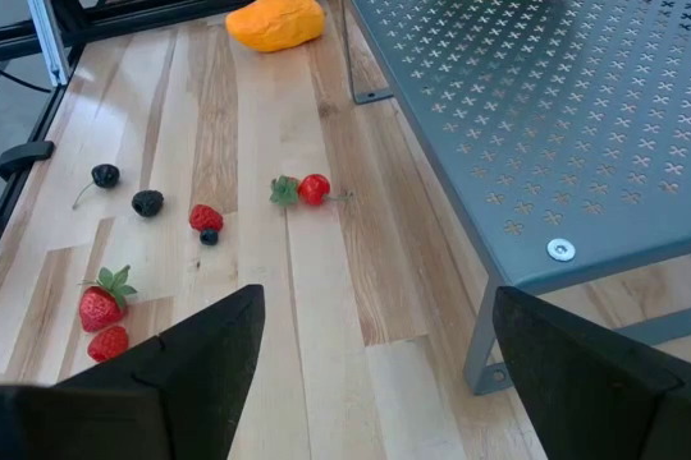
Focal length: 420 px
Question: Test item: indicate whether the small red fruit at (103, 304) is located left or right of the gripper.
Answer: Left

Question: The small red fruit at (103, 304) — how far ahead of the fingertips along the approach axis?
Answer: ~16.5 cm

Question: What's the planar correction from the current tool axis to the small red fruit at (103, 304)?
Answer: 18.3 cm left / 9.8 cm down

